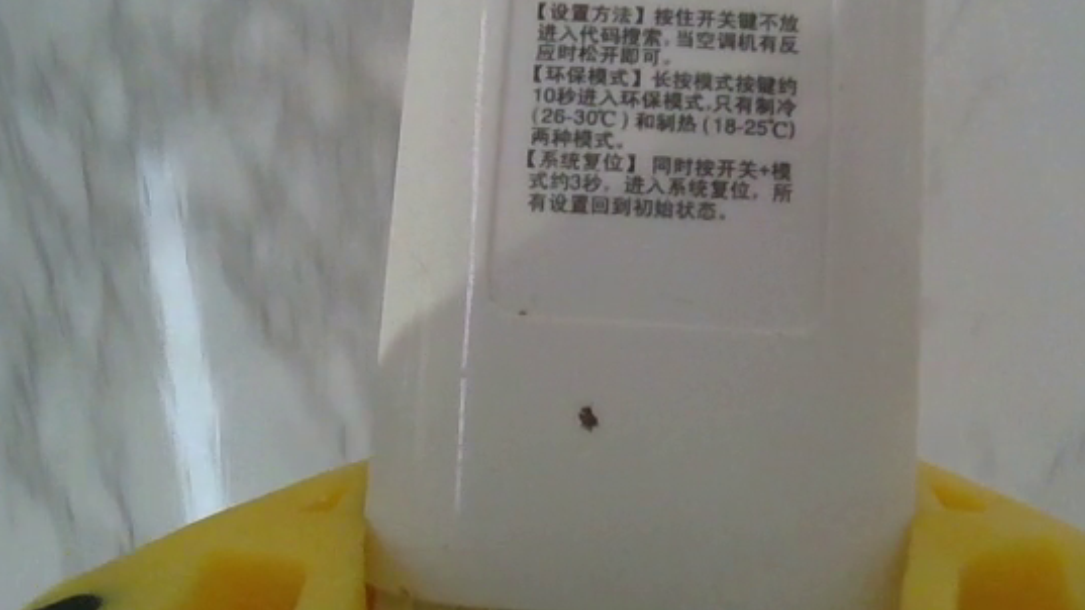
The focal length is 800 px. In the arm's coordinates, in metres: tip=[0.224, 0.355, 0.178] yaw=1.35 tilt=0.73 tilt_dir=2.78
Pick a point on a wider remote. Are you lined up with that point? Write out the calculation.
Wider remote: pixel (651, 221)
Spot straight below the gripper: (625, 513)
Offset right in the picture ≈ -0.002 m
Offset up in the picture ≈ 0.027 m
Picture right, in the arm's axes = (cos(yaw), sin(yaw)) = (cos(1.35), sin(1.35)) = (0.219, 0.976)
Picture up, in the arm's axes = (-sin(yaw), cos(yaw)) = (-0.976, 0.219)
Move = offset right × picture right + offset up × picture up = -0.002 × (0.219, 0.976) + 0.027 × (-0.976, 0.219) = (-0.027, 0.004) m
Goal = tip + move = (0.224, 0.355) + (-0.027, 0.004) = (0.197, 0.359) m
Distance to move = √((-0.027)² + 0.004²) = 0.027 m
Lined up (within 0.02 m)? 0.027 ≥ 0.02, so no
